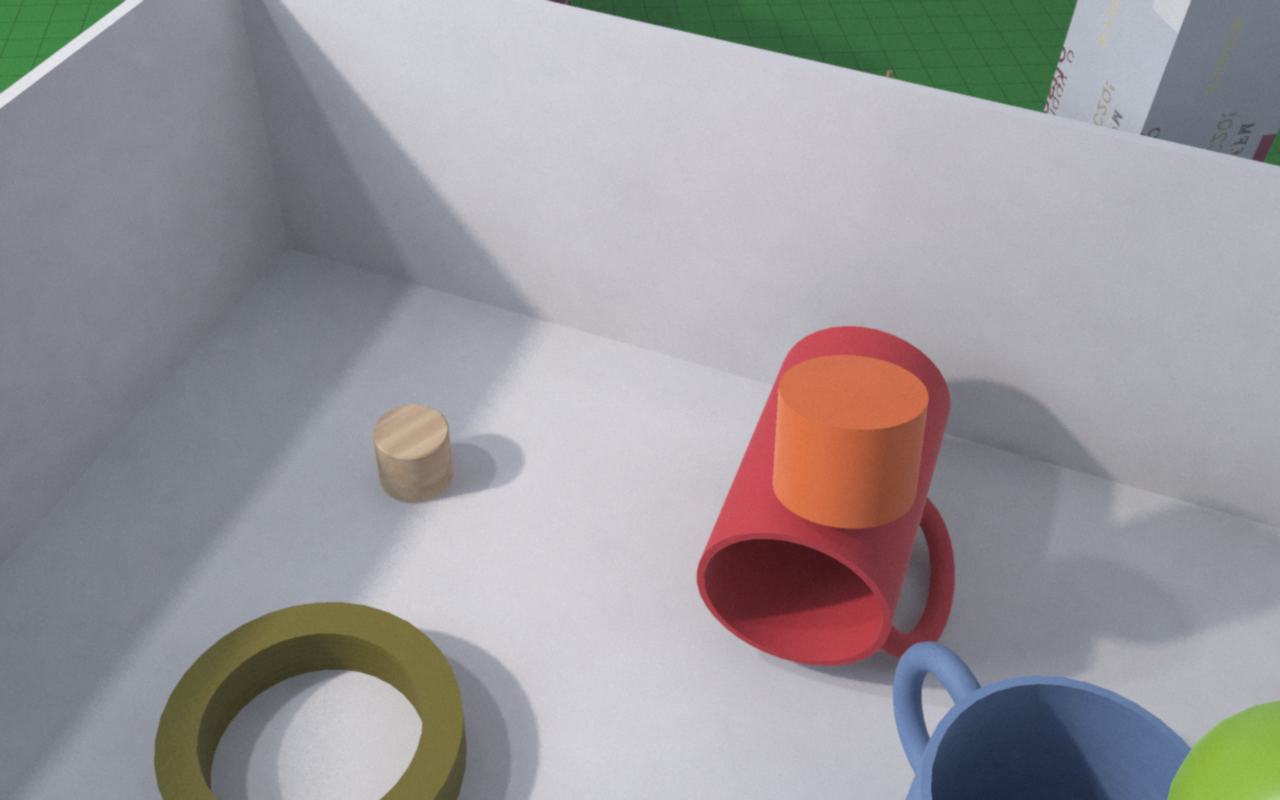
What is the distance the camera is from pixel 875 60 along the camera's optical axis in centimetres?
82.2

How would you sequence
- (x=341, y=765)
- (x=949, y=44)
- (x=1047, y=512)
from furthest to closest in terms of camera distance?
1. (x=949, y=44)
2. (x=1047, y=512)
3. (x=341, y=765)

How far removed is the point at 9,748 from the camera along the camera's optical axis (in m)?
0.46

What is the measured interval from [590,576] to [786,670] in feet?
0.29

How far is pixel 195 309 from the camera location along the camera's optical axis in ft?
1.96

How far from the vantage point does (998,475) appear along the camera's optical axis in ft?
1.88

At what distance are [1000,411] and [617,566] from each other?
18.4 centimetres

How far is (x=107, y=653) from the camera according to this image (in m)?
0.49

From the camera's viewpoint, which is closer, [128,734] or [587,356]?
[128,734]

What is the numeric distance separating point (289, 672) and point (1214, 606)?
369 mm

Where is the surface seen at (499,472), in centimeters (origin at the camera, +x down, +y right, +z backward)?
(3.2, -6.1, -56.2)

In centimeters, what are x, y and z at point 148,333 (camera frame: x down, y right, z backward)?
(-2.9, -21.6, -56.7)

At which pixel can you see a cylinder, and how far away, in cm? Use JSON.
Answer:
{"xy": [413, 453], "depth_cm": 52.8}

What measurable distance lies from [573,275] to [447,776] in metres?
0.25

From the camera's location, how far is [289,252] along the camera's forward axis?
659 mm

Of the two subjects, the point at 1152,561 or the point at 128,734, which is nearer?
the point at 128,734

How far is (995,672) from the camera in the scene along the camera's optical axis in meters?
0.50

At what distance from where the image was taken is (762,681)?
0.49m
